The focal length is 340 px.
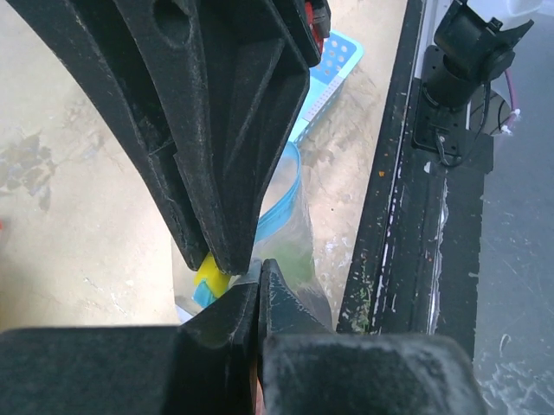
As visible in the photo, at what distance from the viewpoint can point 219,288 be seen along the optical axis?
0.373 ft

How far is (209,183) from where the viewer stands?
9.6cm

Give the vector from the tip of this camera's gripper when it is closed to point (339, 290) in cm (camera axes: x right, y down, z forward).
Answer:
(7.4, 6.6, 23.3)

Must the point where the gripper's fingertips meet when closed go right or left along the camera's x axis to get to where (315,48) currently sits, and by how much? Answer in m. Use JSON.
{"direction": "right", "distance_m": 0.020}

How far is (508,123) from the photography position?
0.481 meters

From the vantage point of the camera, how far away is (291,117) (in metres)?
0.124

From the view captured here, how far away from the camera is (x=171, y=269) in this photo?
0.377 meters

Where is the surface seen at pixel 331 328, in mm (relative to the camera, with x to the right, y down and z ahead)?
(53, 124, 355)

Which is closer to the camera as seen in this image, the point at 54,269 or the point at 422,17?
the point at 54,269

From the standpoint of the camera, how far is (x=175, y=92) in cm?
8.3

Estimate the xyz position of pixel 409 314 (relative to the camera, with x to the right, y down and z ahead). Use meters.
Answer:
(0.142, 0.115, 0.371)

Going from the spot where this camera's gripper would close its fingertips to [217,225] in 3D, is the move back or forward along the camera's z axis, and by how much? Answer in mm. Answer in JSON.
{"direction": "back", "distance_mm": 45}

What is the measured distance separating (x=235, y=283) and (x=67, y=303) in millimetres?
331

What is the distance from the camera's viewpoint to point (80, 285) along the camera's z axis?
0.364 meters

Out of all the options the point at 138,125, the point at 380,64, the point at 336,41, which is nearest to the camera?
the point at 138,125

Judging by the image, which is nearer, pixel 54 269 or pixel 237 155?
pixel 237 155

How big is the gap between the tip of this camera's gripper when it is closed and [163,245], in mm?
272

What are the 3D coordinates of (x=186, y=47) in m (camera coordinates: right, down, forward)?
(-0.021, -0.037, 0.075)

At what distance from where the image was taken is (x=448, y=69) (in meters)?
0.432

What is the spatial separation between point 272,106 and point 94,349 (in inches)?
4.21

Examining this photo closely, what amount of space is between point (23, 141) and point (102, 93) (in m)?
0.450

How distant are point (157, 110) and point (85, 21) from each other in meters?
0.026

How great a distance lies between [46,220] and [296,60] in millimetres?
398

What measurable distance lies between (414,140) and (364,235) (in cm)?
15.7

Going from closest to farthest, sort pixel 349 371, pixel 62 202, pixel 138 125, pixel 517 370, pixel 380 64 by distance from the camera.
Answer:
1. pixel 349 371
2. pixel 138 125
3. pixel 517 370
4. pixel 62 202
5. pixel 380 64

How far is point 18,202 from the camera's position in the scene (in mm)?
398

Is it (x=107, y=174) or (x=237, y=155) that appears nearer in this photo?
(x=237, y=155)
